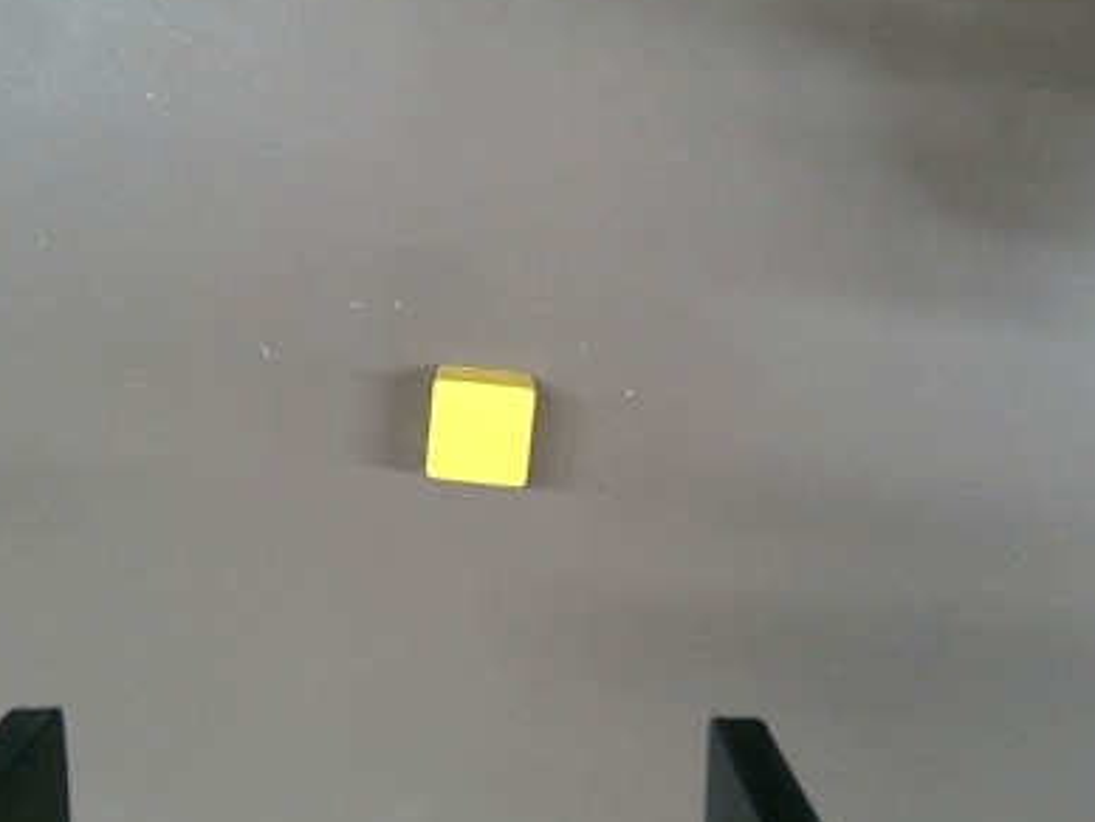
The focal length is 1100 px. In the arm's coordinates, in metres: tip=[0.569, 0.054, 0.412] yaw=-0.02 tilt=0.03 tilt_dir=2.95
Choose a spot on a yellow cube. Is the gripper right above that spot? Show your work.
Yellow cube: pixel (484, 411)
Going straight down, the gripper lands at: (459, 383)
Gap right in the image ≈ 0.012 m
Gap up in the image ≈ -0.013 m
Image right, in the arm's axes = (cos(yaw), sin(yaw)) = (cos(-0.02), sin(-0.02)) = (1.000, -0.020)
Image up, in the arm's axes = (-sin(yaw), cos(yaw)) = (0.020, 1.000)
Move = gap right × image right + gap up × image up = 0.012 × (1.000, -0.020) + (-0.013) × (0.020, 1.000) = (0.012, -0.013) m
New position = tip + move = (0.569, 0.054) + (0.012, -0.013) = (0.581, 0.041) m
Distance to move = √(0.012² + (-0.013)²) = 0.018 m
Lined up (within 0.02 m)? 0.018 < 0.02, so yes
